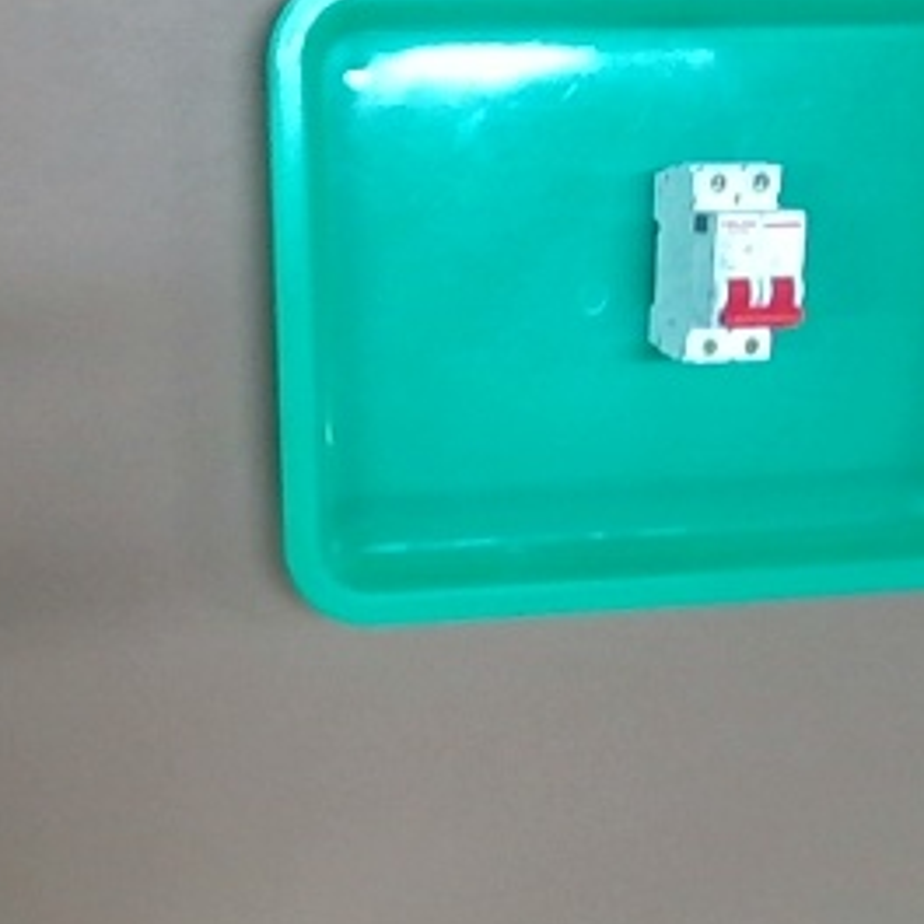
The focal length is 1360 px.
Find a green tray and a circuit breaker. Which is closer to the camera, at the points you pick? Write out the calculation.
Green tray: pixel (491, 446), depth ~ 58.6 cm
Circuit breaker: pixel (733, 250), depth ~ 51.2 cm
Compare the depths: 51.2 < 58.6
Closer: circuit breaker
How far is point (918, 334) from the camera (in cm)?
59.4
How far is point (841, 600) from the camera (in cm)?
62.3
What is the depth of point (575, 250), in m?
0.568
